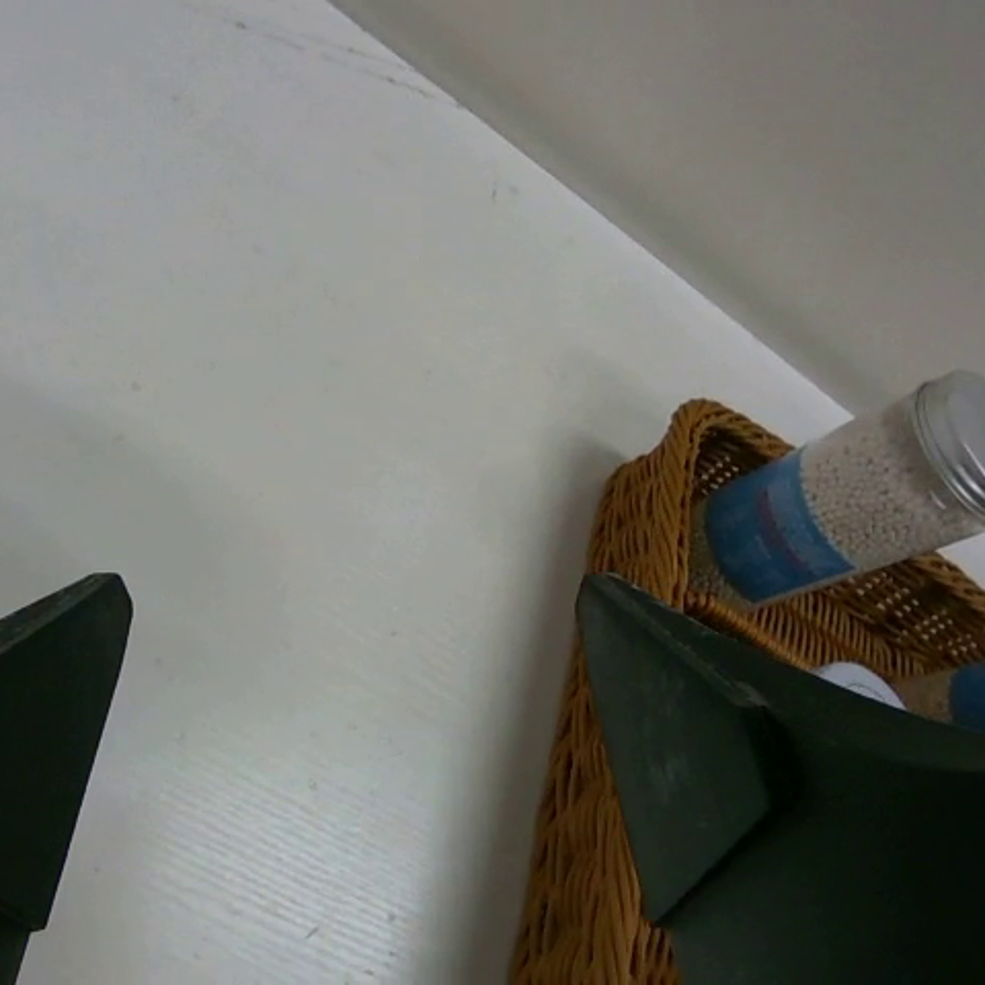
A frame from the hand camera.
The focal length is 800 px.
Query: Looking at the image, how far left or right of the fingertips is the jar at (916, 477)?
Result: Centering the tool tip on the jar at (916, 477) calls for a sideways translation of 20.1 cm right.
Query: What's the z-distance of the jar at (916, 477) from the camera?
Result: Relative to the camera, the jar at (916, 477) sits at a depth of 28.7 cm.
